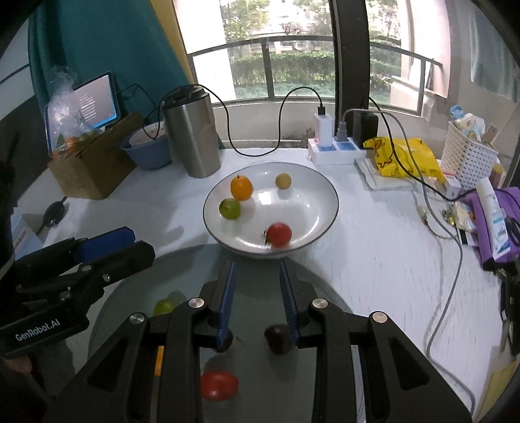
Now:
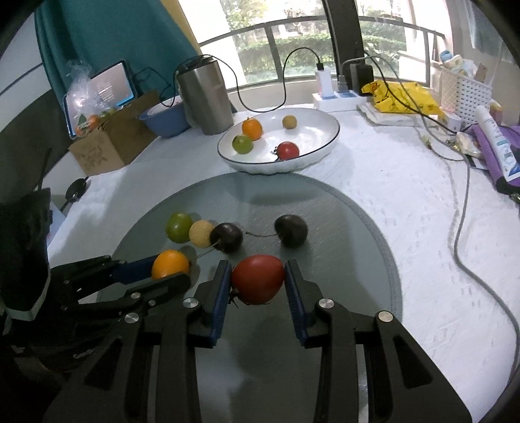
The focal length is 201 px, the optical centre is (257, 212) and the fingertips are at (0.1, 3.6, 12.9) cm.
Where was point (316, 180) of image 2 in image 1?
[307, 270]
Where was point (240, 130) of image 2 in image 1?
[228, 190]
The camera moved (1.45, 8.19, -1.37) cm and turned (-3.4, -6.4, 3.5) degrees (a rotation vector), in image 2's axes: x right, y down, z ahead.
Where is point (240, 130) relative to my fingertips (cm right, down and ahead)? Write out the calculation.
Match in image 1: (228, 190)
Lens distortion: too large to triangulate
Estimated depth ≈ 31.8 cm
Right of the camera ≈ -2.8 cm
Down from the camera ≈ -13.9 cm
Offset = (right, down, depth) − fingertips = (-2.8, -13.9, 31.8) − (0.1, 3.6, 12.9) = (-2.9, -17.5, 18.9) cm
Is that point where the fingertips would close? no
